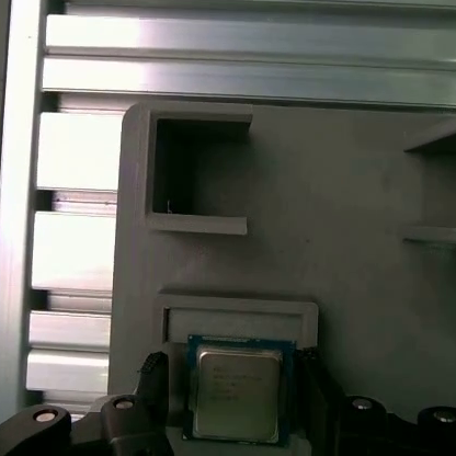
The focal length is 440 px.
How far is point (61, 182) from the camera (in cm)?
17.3
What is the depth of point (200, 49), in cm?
17.4
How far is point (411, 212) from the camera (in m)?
0.162
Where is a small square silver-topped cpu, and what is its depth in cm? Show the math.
Pixel: (237, 403)
Edges: (197, 392), (279, 396)
Span in pixels = sqrt((279 - 197)**2 + (396 - 392)**2) = 82 px
True span ~ 2.8 cm
Depth = focal length * true span / span in pixels = 440 * 2.8 / 82 = 15.0 cm
